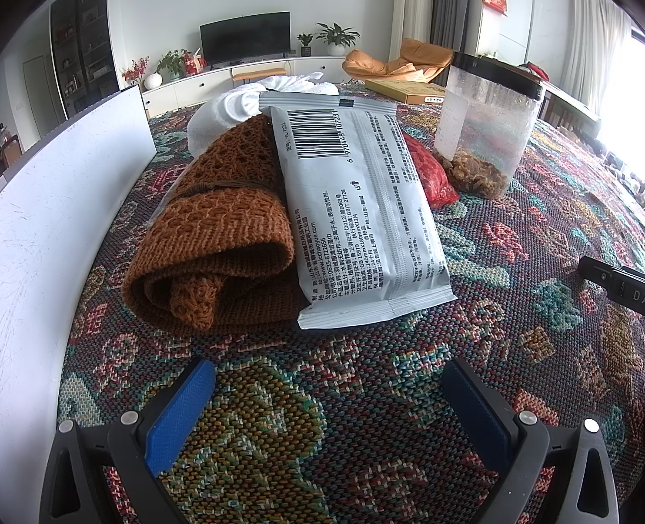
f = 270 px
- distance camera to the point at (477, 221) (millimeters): 178
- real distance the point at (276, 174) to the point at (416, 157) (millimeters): 92
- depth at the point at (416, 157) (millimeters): 156
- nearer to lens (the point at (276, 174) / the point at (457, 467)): point at (457, 467)
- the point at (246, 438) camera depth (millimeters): 87
